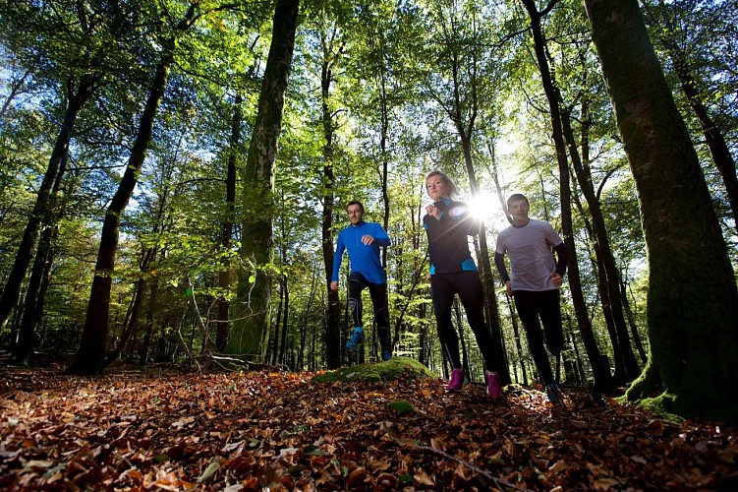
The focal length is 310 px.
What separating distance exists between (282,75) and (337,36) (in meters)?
8.76

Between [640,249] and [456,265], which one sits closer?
[456,265]

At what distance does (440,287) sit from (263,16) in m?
9.78

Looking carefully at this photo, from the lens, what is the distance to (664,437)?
7.32ft

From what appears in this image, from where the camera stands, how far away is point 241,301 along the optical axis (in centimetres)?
607

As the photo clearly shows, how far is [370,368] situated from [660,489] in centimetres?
382

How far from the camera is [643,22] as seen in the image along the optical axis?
3.51 metres

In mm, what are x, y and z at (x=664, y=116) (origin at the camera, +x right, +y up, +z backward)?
(2980, 1302, -3117)

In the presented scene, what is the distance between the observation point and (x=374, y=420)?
2.79 meters

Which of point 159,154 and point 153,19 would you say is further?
point 159,154

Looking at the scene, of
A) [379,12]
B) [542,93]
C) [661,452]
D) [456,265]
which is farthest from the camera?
[542,93]

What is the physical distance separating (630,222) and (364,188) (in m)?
12.1

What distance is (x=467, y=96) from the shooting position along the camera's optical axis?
10.3 meters

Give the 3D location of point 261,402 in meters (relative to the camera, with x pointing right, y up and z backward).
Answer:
(-1.21, -1.78, -3.51)

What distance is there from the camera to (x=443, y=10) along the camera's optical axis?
34.6 ft

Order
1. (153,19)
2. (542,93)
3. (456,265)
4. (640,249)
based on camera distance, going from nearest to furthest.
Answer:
(456,265) → (153,19) → (542,93) → (640,249)

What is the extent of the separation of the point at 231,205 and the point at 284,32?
4486 mm

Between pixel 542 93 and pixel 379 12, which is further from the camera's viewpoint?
pixel 542 93

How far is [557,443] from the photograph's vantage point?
7.40 feet

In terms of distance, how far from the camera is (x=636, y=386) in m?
3.23

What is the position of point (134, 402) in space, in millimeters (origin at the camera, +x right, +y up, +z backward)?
(-2618, -1747, -3449)

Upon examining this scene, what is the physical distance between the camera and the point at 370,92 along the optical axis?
11203mm

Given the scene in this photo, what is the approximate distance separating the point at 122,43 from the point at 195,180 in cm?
459
